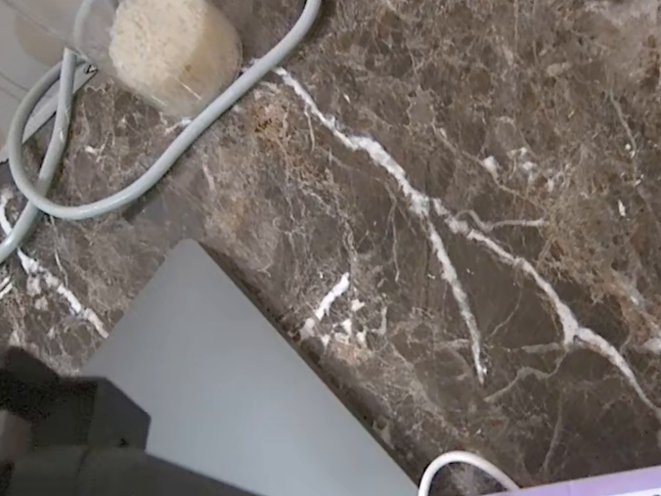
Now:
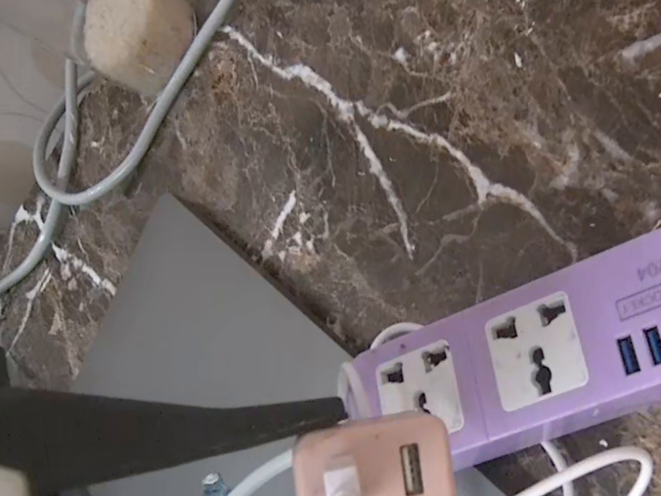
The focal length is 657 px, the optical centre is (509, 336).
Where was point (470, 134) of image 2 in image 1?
[561, 269]
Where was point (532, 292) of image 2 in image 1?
[646, 479]
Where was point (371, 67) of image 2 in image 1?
[454, 166]
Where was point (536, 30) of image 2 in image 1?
[644, 184]
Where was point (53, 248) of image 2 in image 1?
[18, 255]
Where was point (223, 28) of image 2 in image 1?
[277, 70]
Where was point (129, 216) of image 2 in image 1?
[129, 245]
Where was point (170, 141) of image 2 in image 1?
[194, 174]
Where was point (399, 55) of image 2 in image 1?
[488, 163]
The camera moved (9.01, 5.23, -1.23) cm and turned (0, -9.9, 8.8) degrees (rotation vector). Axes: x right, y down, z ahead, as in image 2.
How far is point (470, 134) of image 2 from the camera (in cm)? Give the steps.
Same point in image 1: (561, 269)
Lens distortion: small, but non-square pixels can throw off triangulation
Estimated depth ~ 30.9 cm
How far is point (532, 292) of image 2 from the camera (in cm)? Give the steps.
Same point in image 1: (646, 479)
Lens distortion: small, but non-square pixels can throw off triangulation
Estimated depth ~ 24.1 cm
